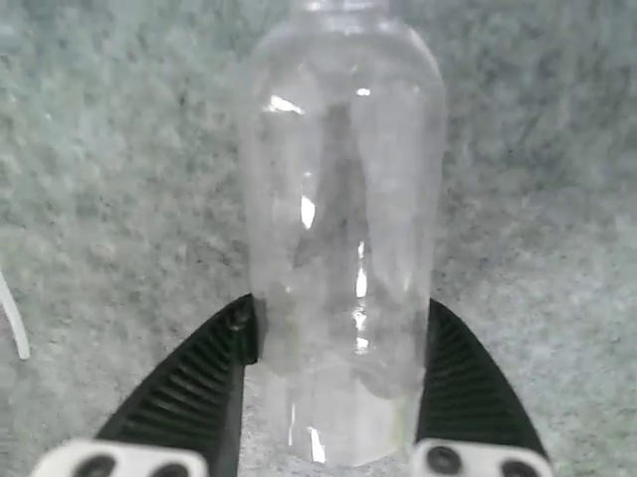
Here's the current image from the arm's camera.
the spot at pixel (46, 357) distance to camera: 6 inches
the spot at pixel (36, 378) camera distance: 7 inches
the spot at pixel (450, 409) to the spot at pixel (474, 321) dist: 2 inches
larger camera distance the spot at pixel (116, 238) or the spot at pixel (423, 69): the spot at pixel (116, 238)
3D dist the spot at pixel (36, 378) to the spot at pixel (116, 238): 3 inches
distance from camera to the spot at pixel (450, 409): 3 inches
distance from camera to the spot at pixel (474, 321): 5 inches
